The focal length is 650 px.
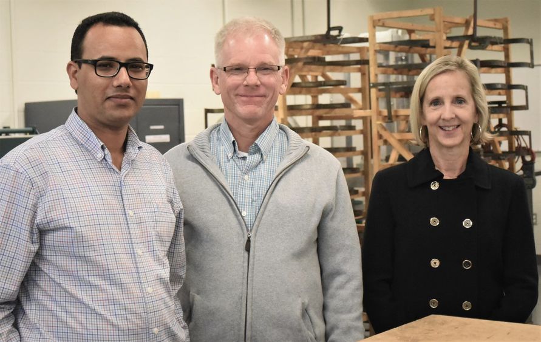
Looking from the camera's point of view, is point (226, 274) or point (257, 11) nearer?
point (226, 274)

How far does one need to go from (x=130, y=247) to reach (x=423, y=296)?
3.69ft

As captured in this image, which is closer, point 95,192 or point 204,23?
point 95,192

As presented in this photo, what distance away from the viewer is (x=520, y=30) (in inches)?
373

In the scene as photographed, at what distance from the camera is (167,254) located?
2031 mm

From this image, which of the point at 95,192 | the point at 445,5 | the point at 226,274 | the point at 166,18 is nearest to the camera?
the point at 95,192

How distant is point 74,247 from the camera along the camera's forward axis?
5.57 feet

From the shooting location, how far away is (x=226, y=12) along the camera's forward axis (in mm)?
8445

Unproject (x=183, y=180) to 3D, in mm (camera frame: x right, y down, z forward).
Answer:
(-293, 33, 2191)

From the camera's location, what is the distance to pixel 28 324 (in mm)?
1707

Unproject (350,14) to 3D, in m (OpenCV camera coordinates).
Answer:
(1.23, -2.42, 10.05)

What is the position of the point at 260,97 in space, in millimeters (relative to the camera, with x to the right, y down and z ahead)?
(-34, -243, 2146)

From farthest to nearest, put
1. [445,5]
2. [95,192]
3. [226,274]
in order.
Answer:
[445,5]
[226,274]
[95,192]

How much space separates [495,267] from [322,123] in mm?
7413

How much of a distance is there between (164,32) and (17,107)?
2.08 meters

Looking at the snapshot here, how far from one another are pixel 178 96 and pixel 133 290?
637 centimetres

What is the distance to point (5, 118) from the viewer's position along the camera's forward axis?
21.1 ft

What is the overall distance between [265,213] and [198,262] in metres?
0.27

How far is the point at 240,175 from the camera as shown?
220 cm

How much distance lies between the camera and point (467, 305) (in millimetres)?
2328

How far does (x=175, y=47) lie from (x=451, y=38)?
3409mm

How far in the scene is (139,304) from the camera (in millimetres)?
1761
